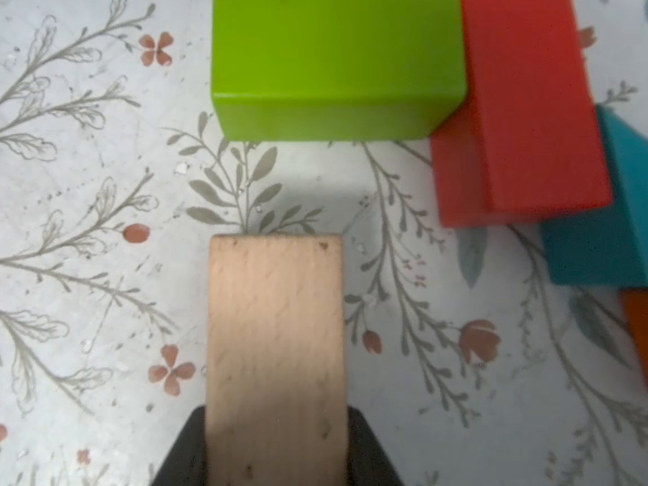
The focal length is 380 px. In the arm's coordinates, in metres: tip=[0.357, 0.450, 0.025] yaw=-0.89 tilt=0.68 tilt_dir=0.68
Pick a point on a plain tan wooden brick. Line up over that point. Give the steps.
Plain tan wooden brick: pixel (276, 330)
Going straight down, the gripper lands at: (283, 432)
Error right in the image ≈ -0.001 m
Error up in the image ≈ 0.024 m
Image right, in the arm's axes = (cos(yaw), sin(yaw)) = (cos(-0.89), sin(-0.89)) = (0.629, -0.777)
Image up, in the arm's axes = (-sin(yaw), cos(yaw)) = (0.777, 0.629)
Move = error right * image right + error up * image up = -0.001 * (0.629, -0.777) + 0.024 * (0.777, 0.629) = (0.018, 0.016) m
Goal = tip + move = (0.357, 0.450) + (0.018, 0.016) = (0.375, 0.466) m
Distance to move = sqrt(0.018^2 + 0.016^2) = 0.024 m
Lined up before the move (within 0.02 m)? 0.024 >= 0.02, so no
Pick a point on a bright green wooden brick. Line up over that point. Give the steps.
Bright green wooden brick: pixel (335, 53)
Going straight down, the gripper lands at: (283, 432)
Error right in the image ≈ 0.012 m
Error up in the image ≈ 0.083 m
Image right, in the arm's axes = (cos(yaw), sin(yaw)) = (cos(-0.89), sin(-0.89)) = (0.629, -0.777)
Image up, in the arm's axes = (-sin(yaw), cos(yaw)) = (0.777, 0.629)
Move = error right * image right + error up * image up = 0.012 * (0.629, -0.777) + 0.083 * (0.777, 0.629) = (0.072, 0.043) m
Goal = tip + move = (0.357, 0.450) + (0.072, 0.043) = (0.429, 0.493) m
Distance to move = sqrt(0.072^2 + 0.043^2) = 0.084 m
Lined up before the move (within 0.02 m)? 0.084 >= 0.02, so no
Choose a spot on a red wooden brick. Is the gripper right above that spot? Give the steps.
Red wooden brick: pixel (524, 87)
Going straight down, the gripper lands at: (283, 432)
Error right in the image ≈ 0.057 m
Error up in the image ≈ 0.076 m
Image right, in the arm's axes = (cos(yaw), sin(yaw)) = (cos(-0.89), sin(-0.89)) = (0.629, -0.777)
Image up, in the arm's axes = (-sin(yaw), cos(yaw)) = (0.777, 0.629)
Move = error right * image right + error up * image up = 0.057 * (0.629, -0.777) + 0.076 * (0.777, 0.629) = (0.095, 0.004) m
Goal = tip + move = (0.357, 0.450) + (0.095, 0.004) = (0.452, 0.454) m
Distance to move = sqrt(0.095^2 + 0.004^2) = 0.095 m
Lined up (within 0.02 m)? 0.095 >= 0.02, so no
